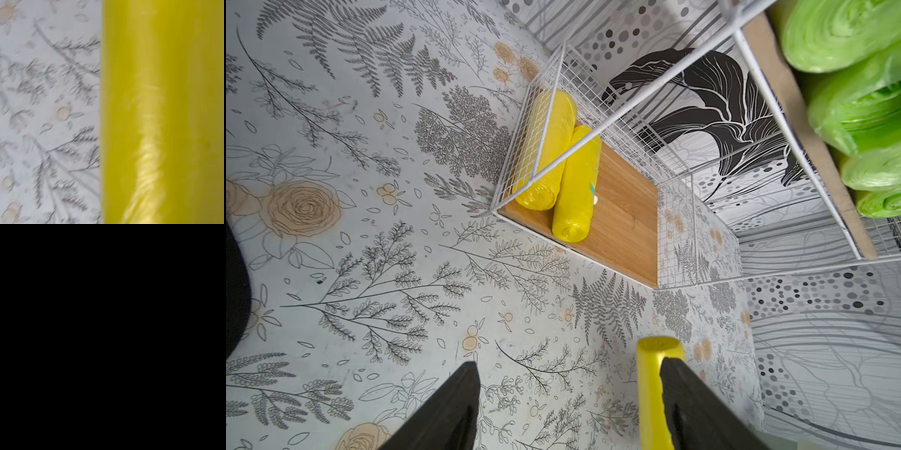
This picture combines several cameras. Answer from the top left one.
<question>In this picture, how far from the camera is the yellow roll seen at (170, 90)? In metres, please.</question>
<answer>That's 0.068 metres.</answer>
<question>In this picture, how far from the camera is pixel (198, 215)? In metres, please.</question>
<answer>That's 0.069 metres.</answer>
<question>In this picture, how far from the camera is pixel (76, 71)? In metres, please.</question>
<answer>That's 0.212 metres.</answer>
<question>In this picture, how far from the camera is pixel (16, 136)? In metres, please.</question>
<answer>That's 0.215 metres.</answer>
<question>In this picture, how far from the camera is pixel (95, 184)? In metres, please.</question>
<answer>That's 0.195 metres.</answer>
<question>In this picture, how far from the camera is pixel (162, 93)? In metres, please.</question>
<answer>That's 0.068 metres.</answer>
